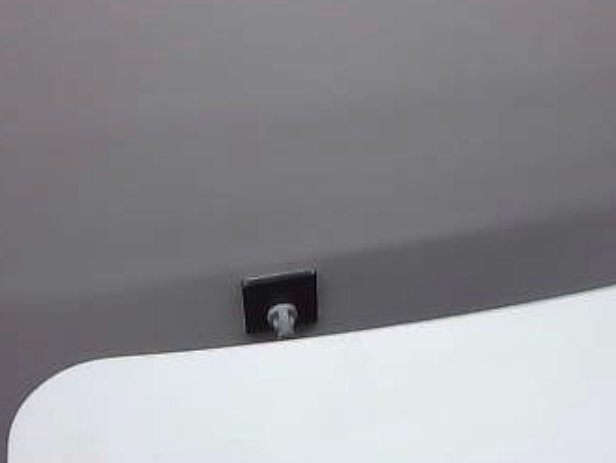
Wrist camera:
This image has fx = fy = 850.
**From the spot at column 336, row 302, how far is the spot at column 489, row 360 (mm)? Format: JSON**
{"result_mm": 486}

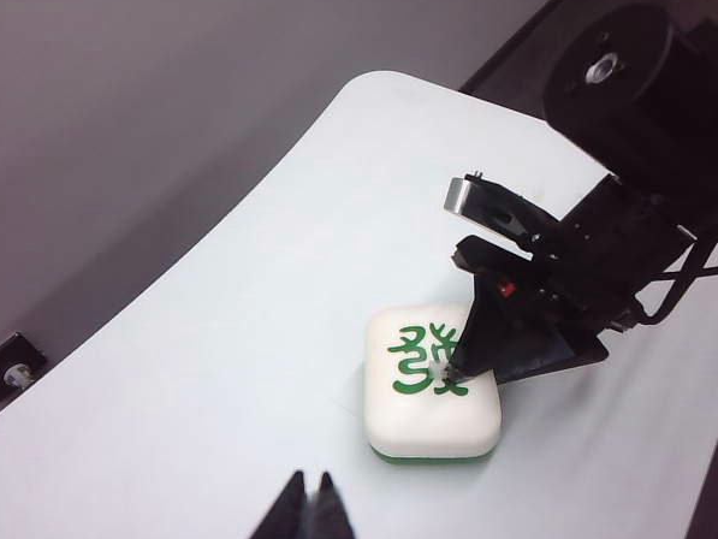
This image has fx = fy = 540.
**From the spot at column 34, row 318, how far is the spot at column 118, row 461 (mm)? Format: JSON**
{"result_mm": 511}

